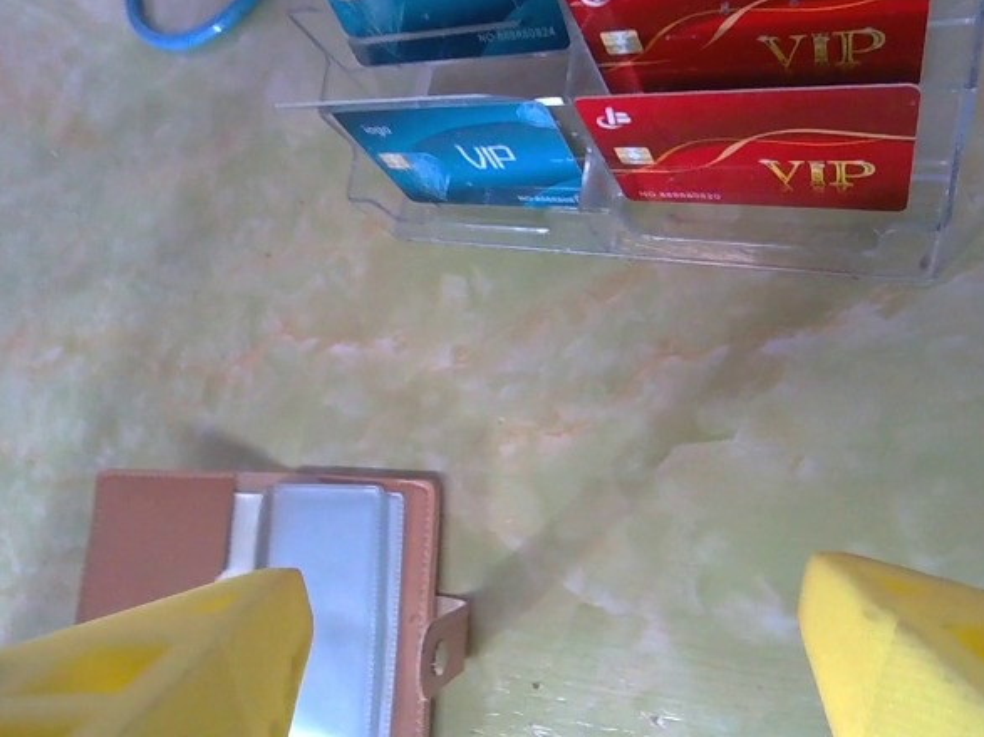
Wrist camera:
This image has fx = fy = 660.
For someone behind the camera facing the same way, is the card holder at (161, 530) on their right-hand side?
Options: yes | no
no
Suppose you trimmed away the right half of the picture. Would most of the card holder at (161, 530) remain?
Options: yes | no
yes
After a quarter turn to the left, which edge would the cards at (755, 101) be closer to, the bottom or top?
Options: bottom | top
top
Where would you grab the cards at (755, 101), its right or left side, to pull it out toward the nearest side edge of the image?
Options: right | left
right
